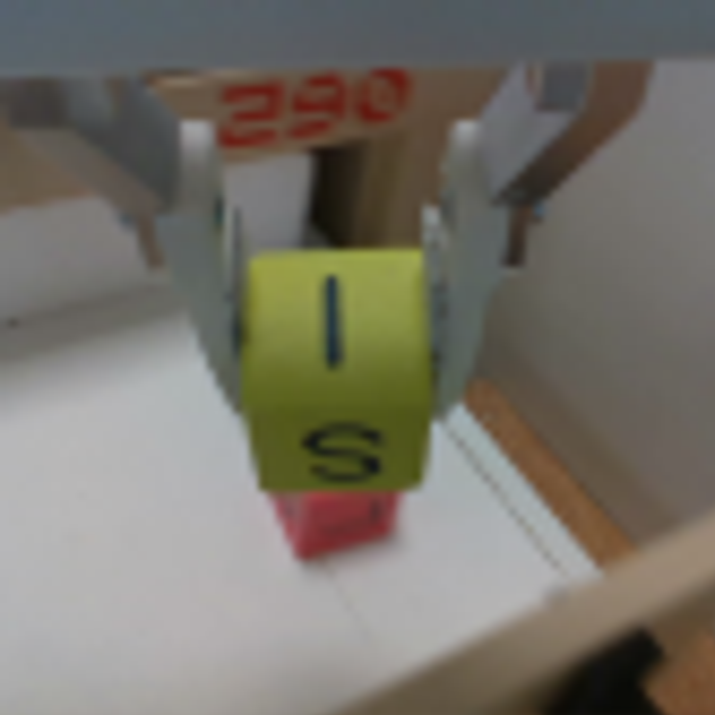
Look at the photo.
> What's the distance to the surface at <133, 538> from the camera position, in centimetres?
31.2 centimetres
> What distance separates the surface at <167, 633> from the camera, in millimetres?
290 millimetres
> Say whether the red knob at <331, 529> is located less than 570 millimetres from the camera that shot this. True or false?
true
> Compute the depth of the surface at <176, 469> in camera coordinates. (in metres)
0.333 metres
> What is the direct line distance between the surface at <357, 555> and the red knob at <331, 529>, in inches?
1.1 inches
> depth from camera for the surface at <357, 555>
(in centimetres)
32.1 centimetres
